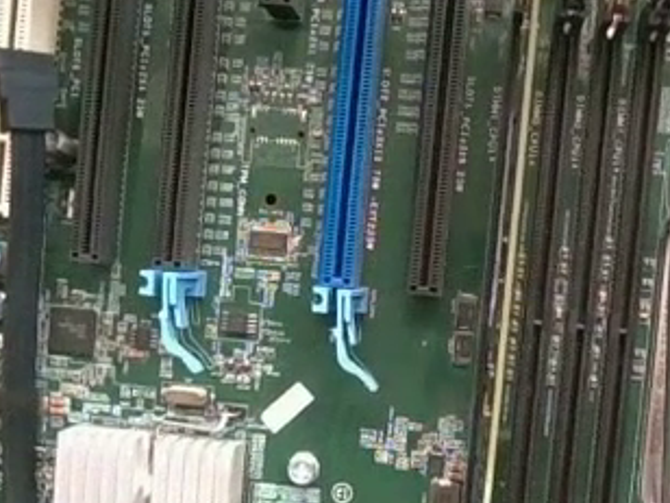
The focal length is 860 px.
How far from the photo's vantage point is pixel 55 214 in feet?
0.74

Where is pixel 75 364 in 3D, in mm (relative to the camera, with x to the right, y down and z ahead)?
(-65, 29, 223)

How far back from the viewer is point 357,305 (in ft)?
0.68

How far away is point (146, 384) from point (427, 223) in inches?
3.20

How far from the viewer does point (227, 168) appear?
0.22m

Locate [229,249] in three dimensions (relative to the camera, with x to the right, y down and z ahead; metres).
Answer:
(-0.026, 0.000, 0.217)

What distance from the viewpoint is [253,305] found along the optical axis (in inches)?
8.50

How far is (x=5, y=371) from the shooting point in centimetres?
21.5

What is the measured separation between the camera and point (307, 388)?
0.21 meters

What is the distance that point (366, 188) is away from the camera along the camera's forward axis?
208 mm

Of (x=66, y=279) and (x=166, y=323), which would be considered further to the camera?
(x=66, y=279)

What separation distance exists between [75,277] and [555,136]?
0.408 feet

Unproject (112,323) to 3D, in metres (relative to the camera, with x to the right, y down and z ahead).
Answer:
(-0.055, 0.018, 0.222)

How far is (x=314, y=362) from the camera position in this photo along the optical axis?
213mm

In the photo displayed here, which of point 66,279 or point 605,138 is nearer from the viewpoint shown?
point 605,138

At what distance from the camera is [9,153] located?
0.690ft

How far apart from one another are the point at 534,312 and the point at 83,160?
11.4 centimetres

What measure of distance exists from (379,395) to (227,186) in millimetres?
64

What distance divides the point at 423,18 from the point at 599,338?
0.09m

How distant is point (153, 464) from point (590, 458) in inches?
4.17
